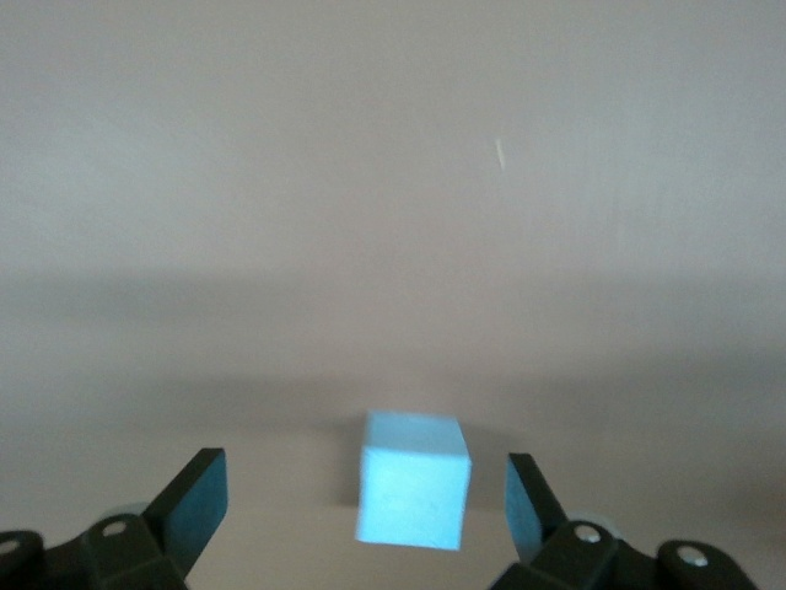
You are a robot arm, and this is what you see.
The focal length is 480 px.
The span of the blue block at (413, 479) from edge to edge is 6.4 cm.
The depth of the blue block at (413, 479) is 27.5 cm.
